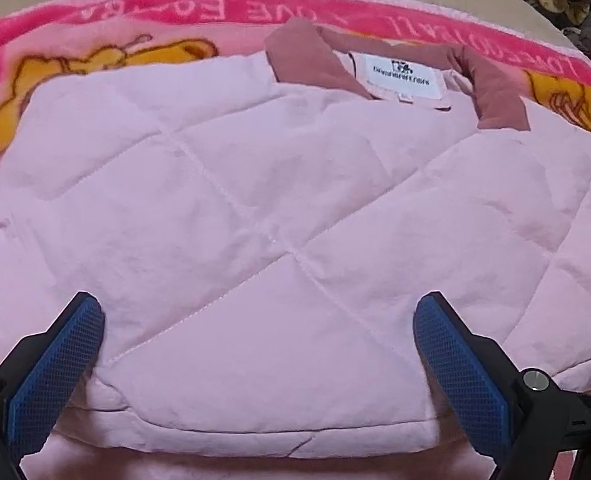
[request] Give a pixel on the pale pink quilted jacket, and its distance along the optical axis in cm.
[reply] (288, 220), 14 centimeters
[request] Give the depth of pixel (567, 273) relative to the camera. Use cm. Roughly is fine. Tell me briefly.
[reply] I'd estimate 15 centimeters.
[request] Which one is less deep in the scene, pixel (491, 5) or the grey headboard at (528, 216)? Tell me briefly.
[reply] I don't see a grey headboard.
